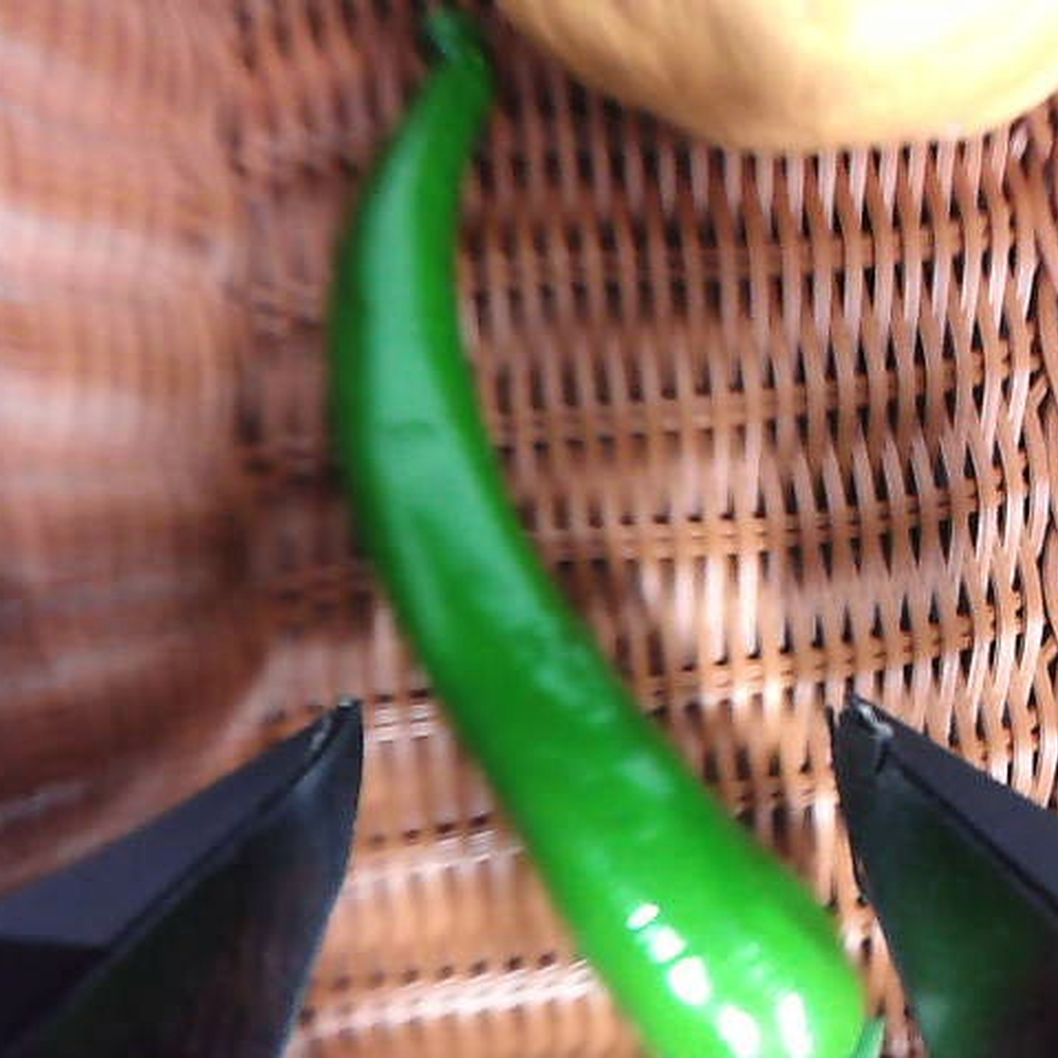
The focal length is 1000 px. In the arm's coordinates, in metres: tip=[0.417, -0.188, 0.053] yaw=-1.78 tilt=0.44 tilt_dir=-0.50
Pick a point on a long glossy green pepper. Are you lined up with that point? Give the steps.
Long glossy green pepper: at (519, 660)
Where the gripper would land: (601, 732)
Error right in the image ~ -0.011 m
Error up in the image ~ 0.009 m
Image right, in the arm's axes = (cos(yaw), sin(yaw)) = (cos(-1.78), sin(-1.78)) = (-0.208, -0.978)
Image up, in the arm's axes = (-sin(yaw), cos(yaw)) = (0.978, -0.208)
Move = error right * image right + error up * image up = -0.011 * (-0.208, -0.978) + 0.009 * (0.978, -0.208) = (0.011, 0.009) m
New position = tip + move = (0.417, -0.188) + (0.011, 0.009) = (0.428, -0.179) m
Length of the move = sqrt(0.011**2 + 0.009**2) = 0.014 m
Lined up (within 0.02 m)? 0.014 < 0.02, so yes
